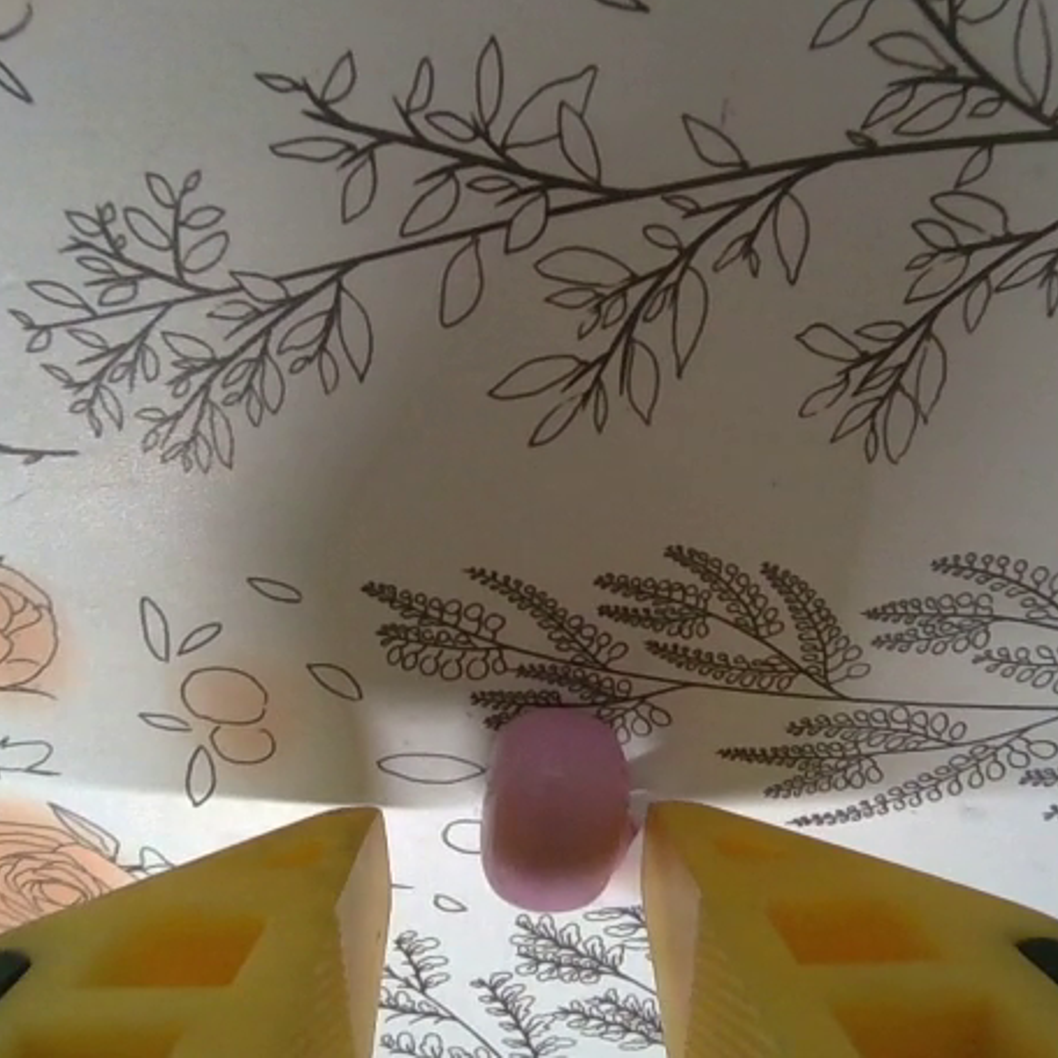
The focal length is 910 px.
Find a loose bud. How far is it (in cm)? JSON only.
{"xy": [558, 808], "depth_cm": 9.0}
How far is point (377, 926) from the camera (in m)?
0.09
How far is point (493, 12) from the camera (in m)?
0.07
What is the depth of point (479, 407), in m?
0.08
